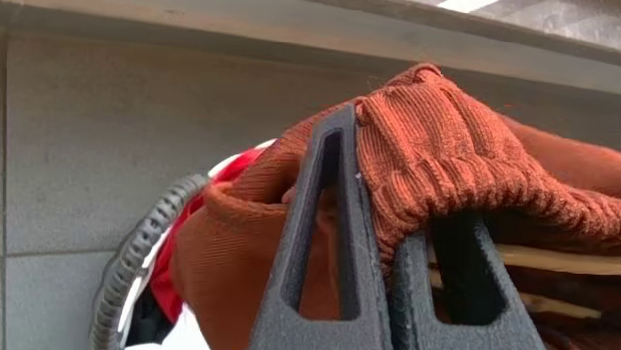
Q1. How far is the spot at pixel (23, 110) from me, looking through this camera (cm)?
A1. ~73.0cm

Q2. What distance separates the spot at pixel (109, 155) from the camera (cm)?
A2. ~78.0cm

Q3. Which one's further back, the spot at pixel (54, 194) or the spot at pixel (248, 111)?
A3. the spot at pixel (248, 111)

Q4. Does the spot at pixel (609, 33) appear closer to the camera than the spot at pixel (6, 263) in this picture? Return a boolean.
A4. false

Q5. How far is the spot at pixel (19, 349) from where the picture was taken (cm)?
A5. ~71.0cm

